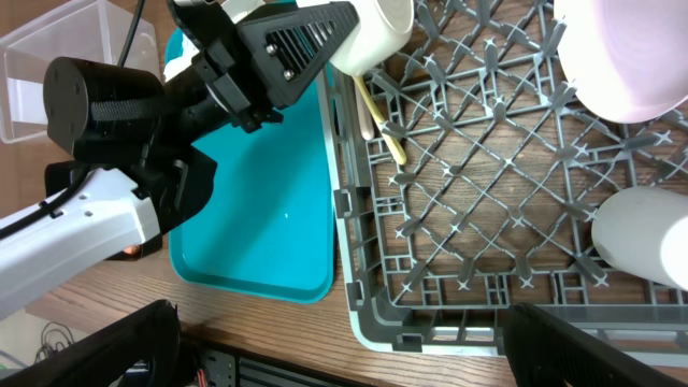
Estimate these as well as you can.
measured distance the surface at column 67, row 243 to the surface at column 545, row 135: 17.2 inches
lens-to-surface at column 67, row 243 distance: 10.2 inches
camera proximity the surface at column 569, row 217 vs the surface at column 516, row 358: the surface at column 516, row 358
sensor-to-surface at column 462, row 268 distance: 15.1 inches
the surface at column 670, row 83 camera depth: 9.1 inches
farther item, the surface at column 545, row 135 vs the surface at column 125, row 68: the surface at column 545, row 135
3D dist the surface at column 462, row 268 to the surface at column 670, row 83: 9.2 inches
